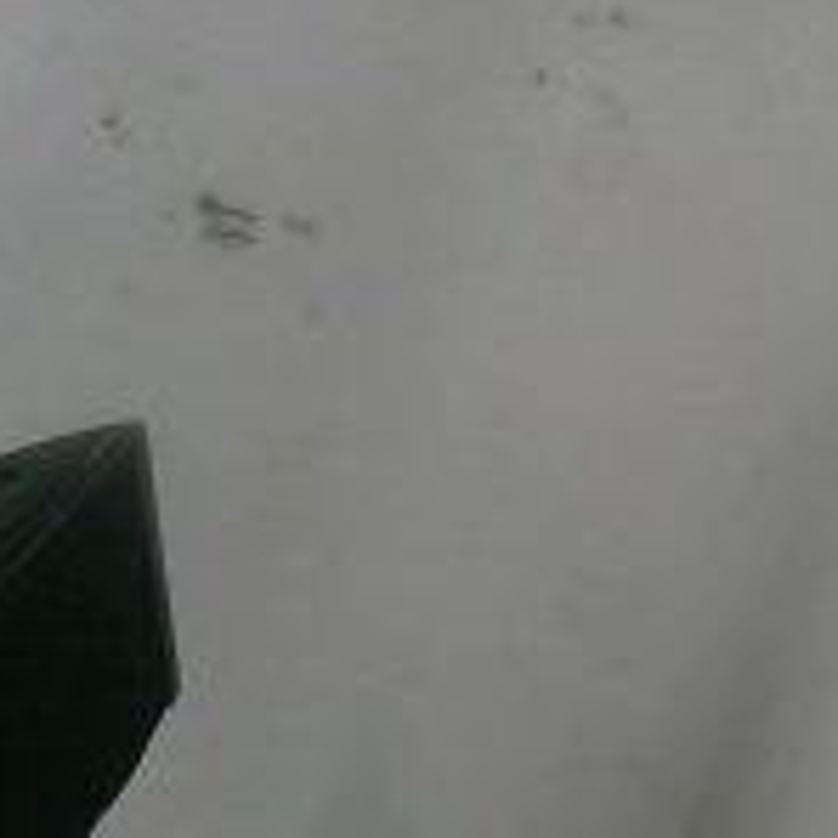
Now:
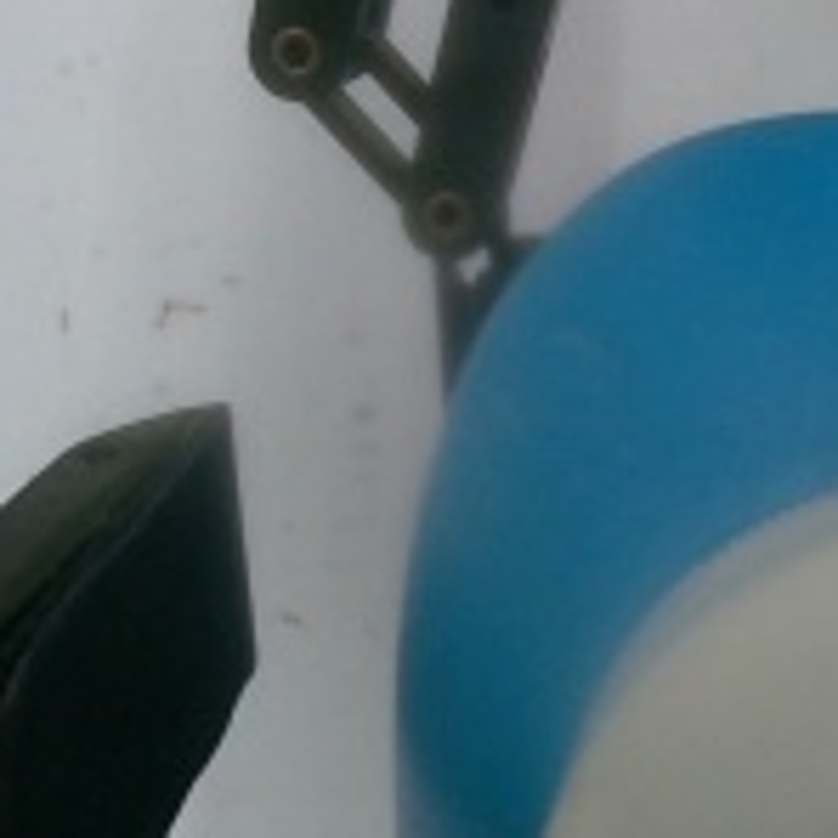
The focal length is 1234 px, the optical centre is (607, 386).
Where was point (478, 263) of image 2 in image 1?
moved
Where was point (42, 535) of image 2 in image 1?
on the gripper
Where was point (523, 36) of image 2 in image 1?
moved
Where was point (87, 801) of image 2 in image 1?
on the gripper
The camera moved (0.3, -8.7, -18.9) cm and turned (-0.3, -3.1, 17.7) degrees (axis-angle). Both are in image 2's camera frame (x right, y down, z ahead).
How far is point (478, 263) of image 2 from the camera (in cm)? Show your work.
Match in image 1: it moved, so can't triangulate
Depth ≈ 13.7 cm
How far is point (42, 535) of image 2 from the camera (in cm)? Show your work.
Match in image 1: it moves with the camera, so can't triangulate
Depth ≈ 8.4 cm
